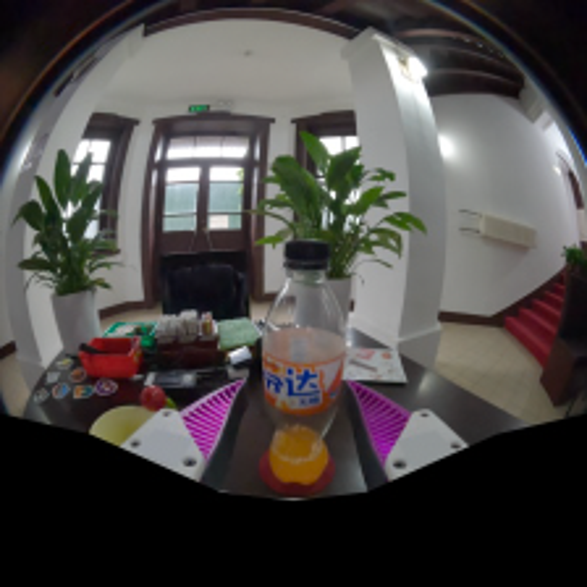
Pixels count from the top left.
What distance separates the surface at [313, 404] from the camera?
Approx. 12cm.

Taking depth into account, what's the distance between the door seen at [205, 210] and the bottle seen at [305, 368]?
Approx. 374cm.

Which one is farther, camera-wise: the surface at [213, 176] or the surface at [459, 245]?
The surface at [213, 176].

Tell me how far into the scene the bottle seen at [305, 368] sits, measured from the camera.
Approx. 12cm.

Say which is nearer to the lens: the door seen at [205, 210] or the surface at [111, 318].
The surface at [111, 318].

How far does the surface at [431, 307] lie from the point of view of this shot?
Approx. 120cm.

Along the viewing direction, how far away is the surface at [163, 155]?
Approx. 278cm.

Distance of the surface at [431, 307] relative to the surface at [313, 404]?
Approx. 134cm.

